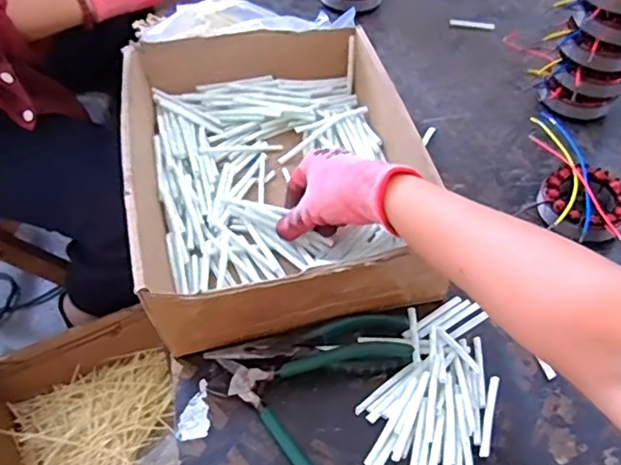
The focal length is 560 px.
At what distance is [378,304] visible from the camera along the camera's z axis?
46.5 centimetres

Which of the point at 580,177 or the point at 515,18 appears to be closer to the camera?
the point at 580,177

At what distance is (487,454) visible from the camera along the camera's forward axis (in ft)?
1.267

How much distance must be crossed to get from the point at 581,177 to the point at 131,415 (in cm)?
62.7

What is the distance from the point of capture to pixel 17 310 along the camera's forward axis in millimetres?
1206

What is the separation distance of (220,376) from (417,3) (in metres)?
0.631

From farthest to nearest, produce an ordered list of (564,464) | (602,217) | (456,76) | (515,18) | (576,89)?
1. (515,18)
2. (456,76)
3. (576,89)
4. (602,217)
5. (564,464)

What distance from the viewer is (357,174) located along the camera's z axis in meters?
0.402

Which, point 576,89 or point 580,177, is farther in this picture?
point 576,89

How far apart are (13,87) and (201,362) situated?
47.6 cm

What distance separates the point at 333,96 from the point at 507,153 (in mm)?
204

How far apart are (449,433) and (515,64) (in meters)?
0.523

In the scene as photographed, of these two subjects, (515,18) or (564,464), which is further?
(515,18)

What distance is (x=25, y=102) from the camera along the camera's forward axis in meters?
0.752

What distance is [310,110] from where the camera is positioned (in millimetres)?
621

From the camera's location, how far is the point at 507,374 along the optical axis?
427mm

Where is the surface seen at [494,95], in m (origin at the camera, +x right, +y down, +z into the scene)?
(0.230, -0.169, 0.685)

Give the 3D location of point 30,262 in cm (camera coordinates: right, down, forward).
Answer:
(-47.1, 5.6, 103.0)

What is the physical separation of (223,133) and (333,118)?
117 millimetres

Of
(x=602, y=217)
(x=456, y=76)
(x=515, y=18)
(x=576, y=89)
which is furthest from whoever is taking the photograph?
(x=515, y=18)

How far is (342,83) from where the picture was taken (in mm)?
647

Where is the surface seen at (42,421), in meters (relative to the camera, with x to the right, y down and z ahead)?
(-0.357, 0.258, 0.795)

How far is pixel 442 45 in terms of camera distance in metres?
0.745
